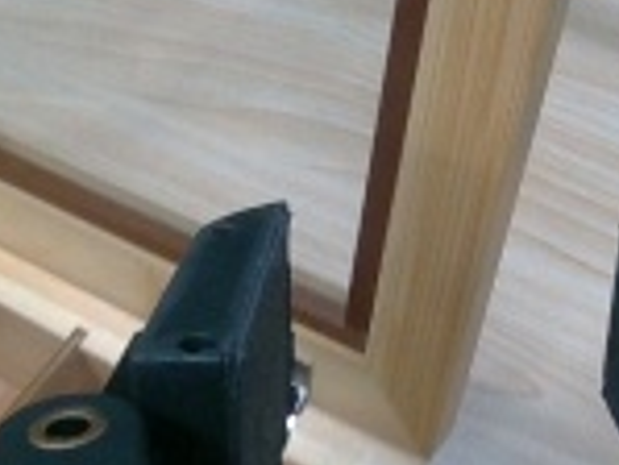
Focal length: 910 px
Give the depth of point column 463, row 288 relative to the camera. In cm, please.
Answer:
15 cm
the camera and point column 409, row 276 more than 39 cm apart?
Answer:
Nope
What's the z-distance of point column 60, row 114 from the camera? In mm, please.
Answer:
216 mm
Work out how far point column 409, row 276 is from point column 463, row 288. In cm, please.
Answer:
1 cm
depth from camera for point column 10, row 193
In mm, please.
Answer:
209 mm
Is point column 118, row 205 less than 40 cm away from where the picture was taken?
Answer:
Yep
